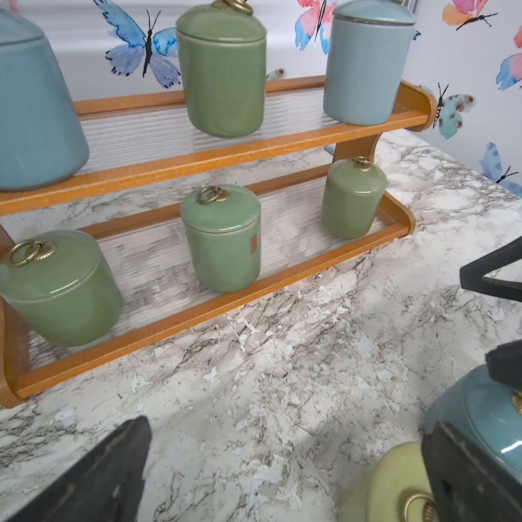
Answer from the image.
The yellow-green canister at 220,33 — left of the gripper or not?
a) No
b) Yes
b)

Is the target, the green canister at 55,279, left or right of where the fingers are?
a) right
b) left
b)

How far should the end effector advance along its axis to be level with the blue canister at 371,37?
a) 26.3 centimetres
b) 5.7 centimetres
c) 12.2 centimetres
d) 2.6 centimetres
a)

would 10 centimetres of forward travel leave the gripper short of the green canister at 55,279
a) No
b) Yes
b)

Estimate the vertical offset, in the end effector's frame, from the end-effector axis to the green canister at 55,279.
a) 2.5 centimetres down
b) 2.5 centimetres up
a)

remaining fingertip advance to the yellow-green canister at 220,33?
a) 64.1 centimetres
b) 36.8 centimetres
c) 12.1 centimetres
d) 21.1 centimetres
d)

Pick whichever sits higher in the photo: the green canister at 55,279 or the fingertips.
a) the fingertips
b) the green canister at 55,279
b)

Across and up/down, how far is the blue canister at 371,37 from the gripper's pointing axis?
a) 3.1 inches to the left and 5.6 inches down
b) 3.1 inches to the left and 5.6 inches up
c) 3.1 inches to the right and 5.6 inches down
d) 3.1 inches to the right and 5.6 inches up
d)

